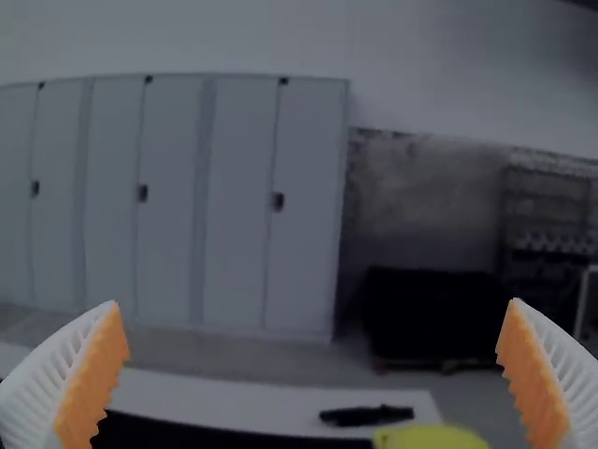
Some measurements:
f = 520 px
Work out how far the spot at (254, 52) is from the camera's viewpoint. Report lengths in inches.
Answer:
The depth is 155.0 in.
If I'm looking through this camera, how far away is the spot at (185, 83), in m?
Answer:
The spot at (185, 83) sits about 3.472 m away.
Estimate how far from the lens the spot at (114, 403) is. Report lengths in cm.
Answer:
I'd say 102.0 cm.
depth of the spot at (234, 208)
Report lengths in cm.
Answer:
It's about 358.6 cm away.
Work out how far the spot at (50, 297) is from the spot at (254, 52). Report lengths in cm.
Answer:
roughly 261.6 cm
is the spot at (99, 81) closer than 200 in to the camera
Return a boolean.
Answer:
true
